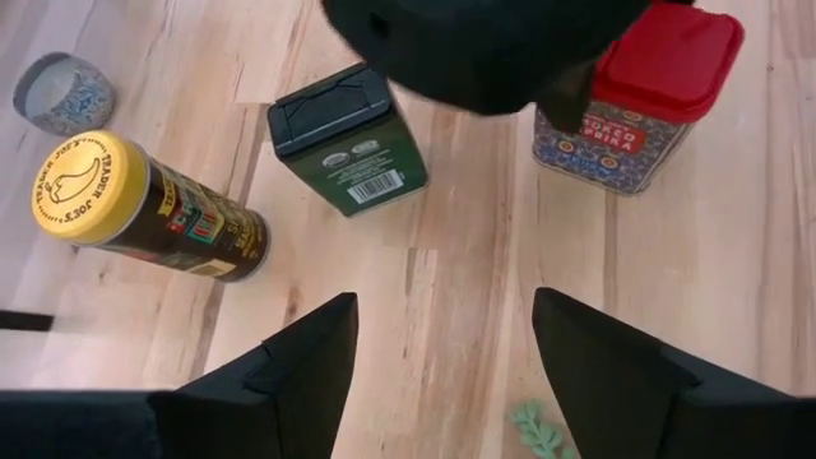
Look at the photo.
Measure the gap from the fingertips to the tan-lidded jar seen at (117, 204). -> I'd put it at 0.143 meters.
